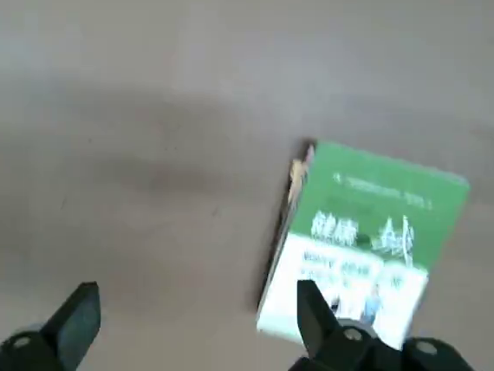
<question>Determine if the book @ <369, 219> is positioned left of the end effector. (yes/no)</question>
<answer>No</answer>
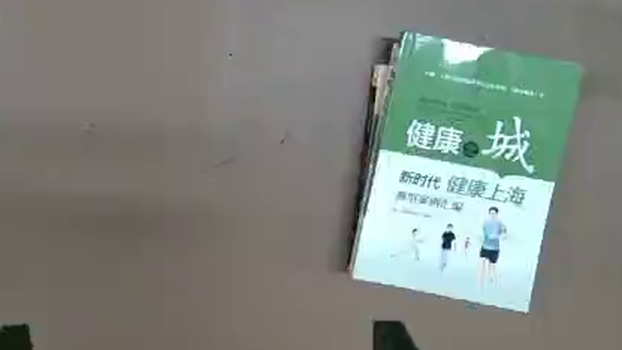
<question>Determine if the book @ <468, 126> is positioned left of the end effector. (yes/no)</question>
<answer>No</answer>
